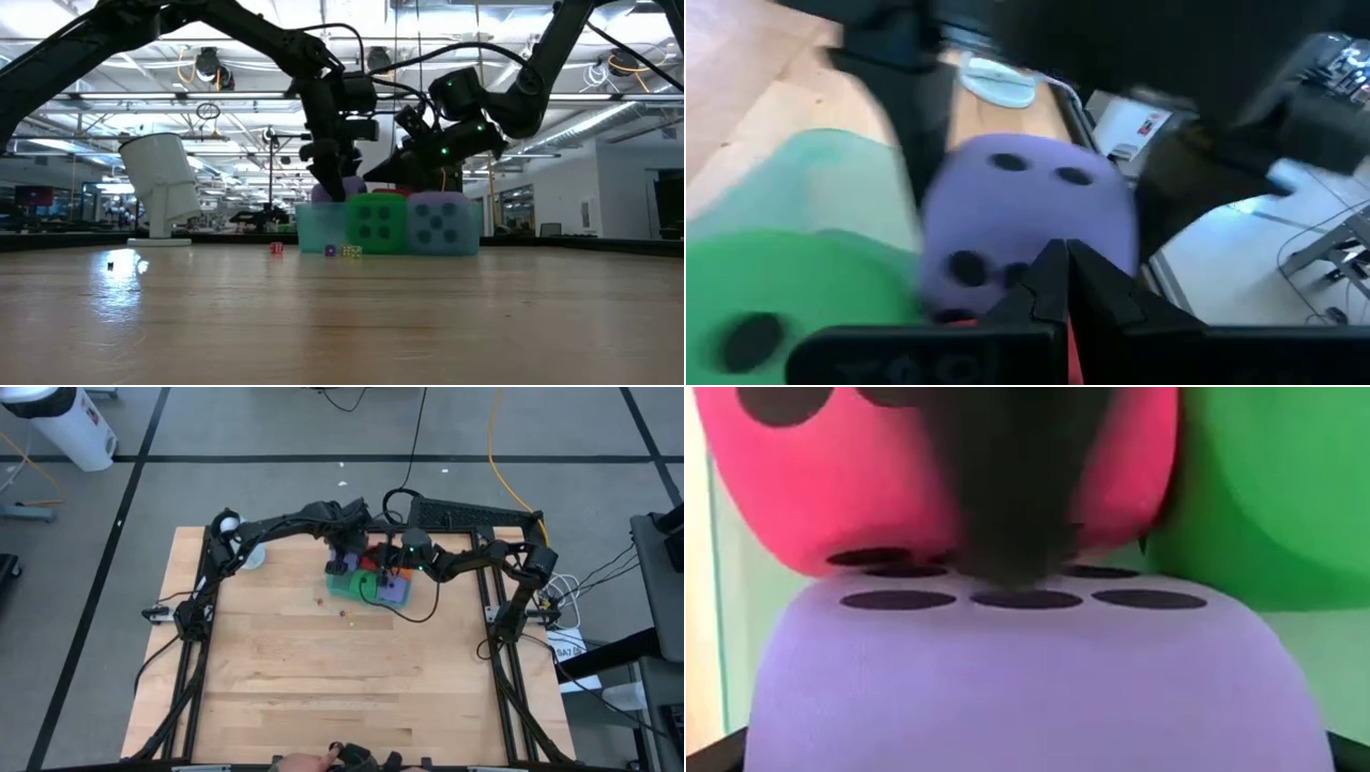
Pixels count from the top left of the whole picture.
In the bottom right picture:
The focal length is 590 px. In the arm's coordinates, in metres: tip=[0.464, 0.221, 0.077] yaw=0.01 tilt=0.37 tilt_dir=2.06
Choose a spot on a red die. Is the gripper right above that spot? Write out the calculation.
Red die: pixel (834, 454)
Where the gripper would land: (1018, 725)
Offset right in the picture ~ -0.021 m
Offset up in the picture ~ 0.041 m
Picture right, in the arm's axes = (cos(yaw), sin(yaw)) = (cos(0.01), sin(0.01)) = (1.000, 0.010)
Picture up, in the arm's axes = (-sin(yaw), cos(yaw)) = (-0.010, 1.000)
Move = offset right * picture right + offset up * picture up = -0.021 * (1.000, 0.010) + 0.041 * (-0.010, 1.000) = (-0.021, 0.041) m
Target = tip + move = (0.464, 0.221) + (-0.021, 0.041) = (0.443, 0.262) m
Length of the move = sqrt((-0.021)**2 + 0.041**2) = 0.046 m
Lined up (within 0.02 m)? 0.046 >= 0.02, so no
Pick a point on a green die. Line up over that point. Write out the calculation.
Green die: pixel (1362, 454)
Where the gripper would land: (1018, 725)
Offset right in the picture ~ 0.048 m
Offset up in the picture ~ 0.043 m
Picture right, in the arm's axes = (cos(yaw), sin(yaw)) = (cos(0.01), sin(0.01)) = (1.000, 0.010)
Picture up, in the arm's axes = (-sin(yaw), cos(yaw)) = (-0.010, 1.000)
Move = offset right * picture right + offset up * picture up = 0.048 * (1.000, 0.010) + 0.043 * (-0.010, 1.000) = (0.048, 0.043) m
Target = tip + move = (0.464, 0.221) + (0.048, 0.043) = (0.512, 0.264) m
Length of the move = sqrt(0.048**2 + 0.043**2) = 0.064 m
Already lined up (within 0.02 m)? 0.064 >= 0.02, so no
